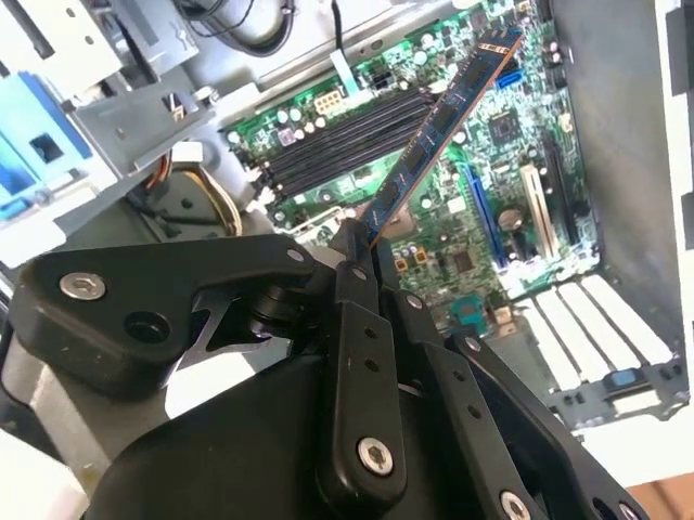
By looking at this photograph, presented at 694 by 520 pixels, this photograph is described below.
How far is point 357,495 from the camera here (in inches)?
2.26

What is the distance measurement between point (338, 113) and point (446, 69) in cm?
8.2

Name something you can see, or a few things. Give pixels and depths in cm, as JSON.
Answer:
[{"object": "ram", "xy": [433, 134], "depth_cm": 14.7}]

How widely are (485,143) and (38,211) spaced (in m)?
0.292

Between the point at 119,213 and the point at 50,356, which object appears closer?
the point at 50,356

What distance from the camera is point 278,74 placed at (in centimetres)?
32.2

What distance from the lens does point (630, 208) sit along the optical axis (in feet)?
0.969

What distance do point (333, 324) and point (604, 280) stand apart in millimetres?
362

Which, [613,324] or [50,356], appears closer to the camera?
[50,356]

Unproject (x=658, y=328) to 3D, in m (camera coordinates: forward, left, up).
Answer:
(0.310, -0.228, -0.051)

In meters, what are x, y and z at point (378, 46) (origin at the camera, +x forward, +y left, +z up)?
(0.306, -0.024, 0.154)

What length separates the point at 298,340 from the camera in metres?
0.112

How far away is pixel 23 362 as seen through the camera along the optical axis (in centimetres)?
6.8

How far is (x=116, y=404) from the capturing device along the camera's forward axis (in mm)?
65

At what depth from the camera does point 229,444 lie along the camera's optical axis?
0.201 feet

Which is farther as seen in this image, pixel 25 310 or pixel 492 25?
pixel 492 25

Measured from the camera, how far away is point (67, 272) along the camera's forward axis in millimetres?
70

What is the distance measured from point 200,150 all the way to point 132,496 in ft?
0.983
